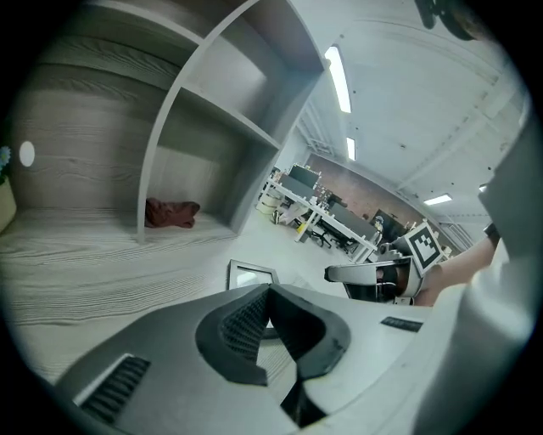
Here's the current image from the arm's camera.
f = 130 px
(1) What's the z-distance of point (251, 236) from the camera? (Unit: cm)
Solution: 41.1
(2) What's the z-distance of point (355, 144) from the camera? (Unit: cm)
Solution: 299.1
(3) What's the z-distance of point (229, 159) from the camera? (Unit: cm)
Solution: 35.9
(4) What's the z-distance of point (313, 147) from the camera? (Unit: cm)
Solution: 445.3
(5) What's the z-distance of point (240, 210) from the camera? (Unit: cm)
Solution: 38.0
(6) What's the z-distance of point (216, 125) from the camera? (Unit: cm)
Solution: 27.3
